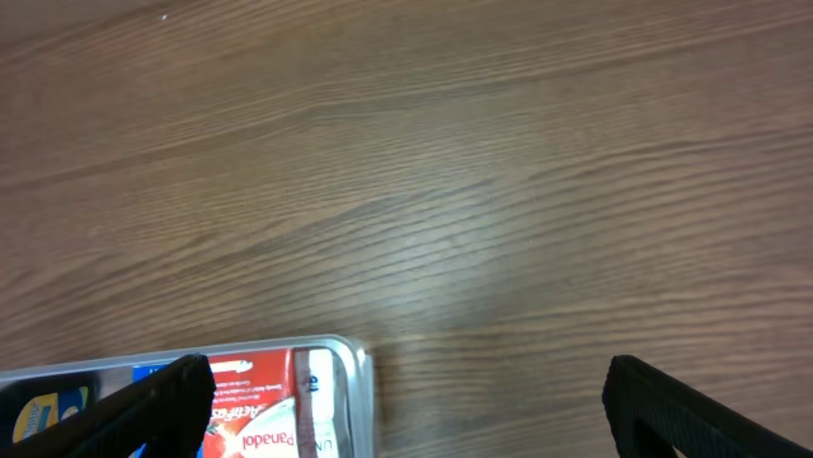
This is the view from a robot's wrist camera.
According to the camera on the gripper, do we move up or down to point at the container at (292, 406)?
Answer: down
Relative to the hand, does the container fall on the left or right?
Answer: left
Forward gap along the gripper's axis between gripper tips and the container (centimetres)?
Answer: 13.2
